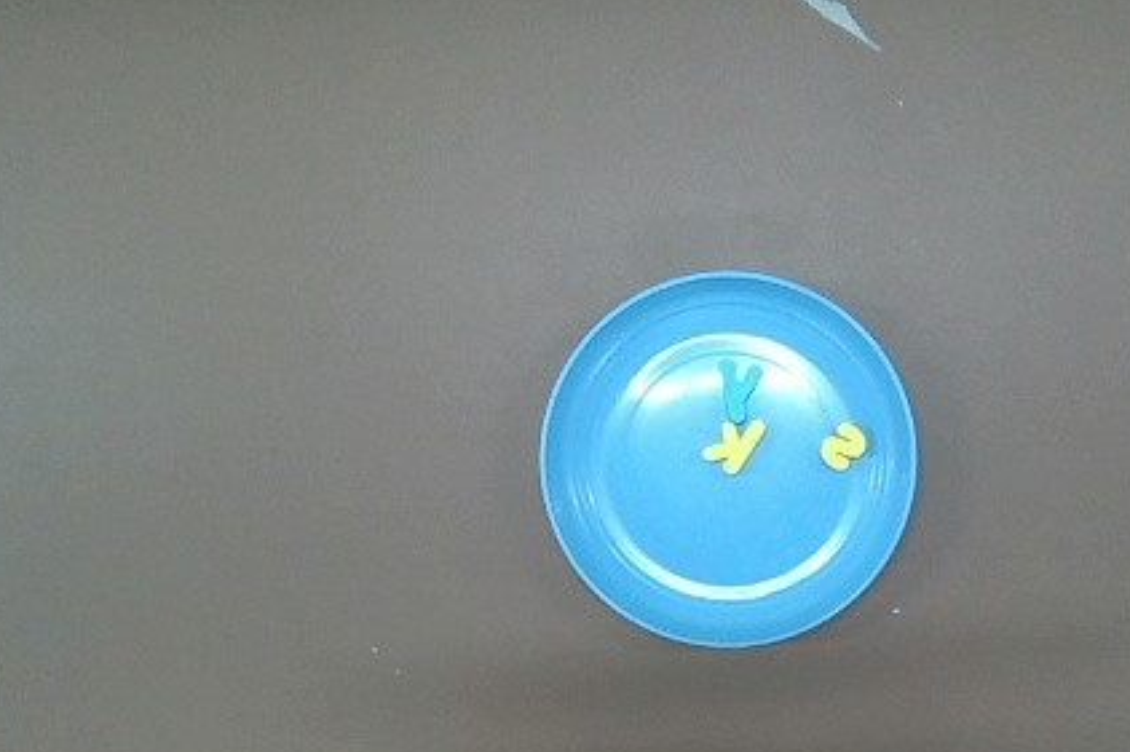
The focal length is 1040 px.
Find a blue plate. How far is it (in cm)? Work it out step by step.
Location: (729, 437)
Opposite edges: (542, 460), (914, 460)
Size in the image = 914 - 542 = 372 px
True size: about 19.5 cm
Distance = focal length * true size / size in the image = 1040 * 19.5 / 372 = 54.5 cm
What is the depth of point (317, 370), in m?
0.57
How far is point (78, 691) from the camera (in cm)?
59.4
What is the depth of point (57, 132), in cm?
57.2
